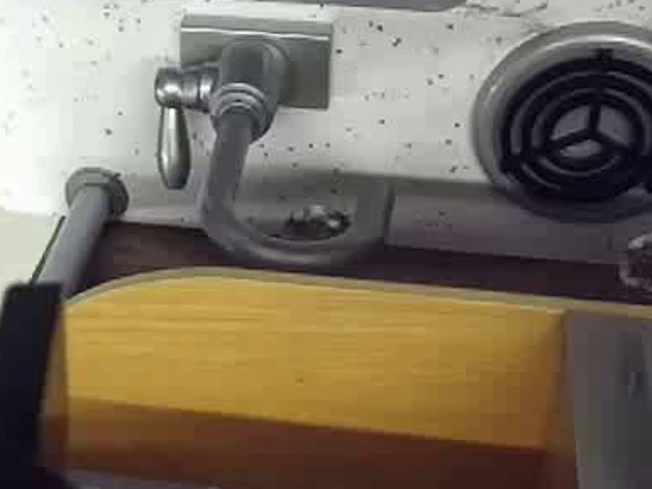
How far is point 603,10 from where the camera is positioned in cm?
71.8

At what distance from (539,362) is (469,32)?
0.247m

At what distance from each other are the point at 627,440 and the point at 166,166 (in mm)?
383

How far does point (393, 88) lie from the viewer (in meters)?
0.764

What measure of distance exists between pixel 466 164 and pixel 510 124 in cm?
4.5

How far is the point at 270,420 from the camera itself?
0.608m

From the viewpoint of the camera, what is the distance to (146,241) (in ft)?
2.707

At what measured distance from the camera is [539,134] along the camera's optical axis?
2.488 feet

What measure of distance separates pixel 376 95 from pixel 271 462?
25.4cm

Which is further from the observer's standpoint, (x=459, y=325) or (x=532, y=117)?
(x=532, y=117)

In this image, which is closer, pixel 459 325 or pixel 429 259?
pixel 459 325

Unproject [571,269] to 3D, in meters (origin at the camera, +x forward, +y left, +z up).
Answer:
(0.817, -0.155, -0.015)

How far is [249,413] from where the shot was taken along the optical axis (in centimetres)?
60.7

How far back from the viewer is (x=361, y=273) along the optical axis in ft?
2.501

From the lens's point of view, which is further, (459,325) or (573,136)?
(573,136)

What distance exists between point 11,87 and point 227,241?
0.809 ft

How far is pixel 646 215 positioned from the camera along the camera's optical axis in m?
0.796

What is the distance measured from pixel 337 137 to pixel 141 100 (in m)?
0.128

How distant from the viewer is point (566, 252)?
81.7 cm

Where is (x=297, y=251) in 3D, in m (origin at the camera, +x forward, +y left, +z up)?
(0.633, 0.015, -0.003)

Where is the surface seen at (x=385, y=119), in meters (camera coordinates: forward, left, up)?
(0.777, -0.036, 0.078)
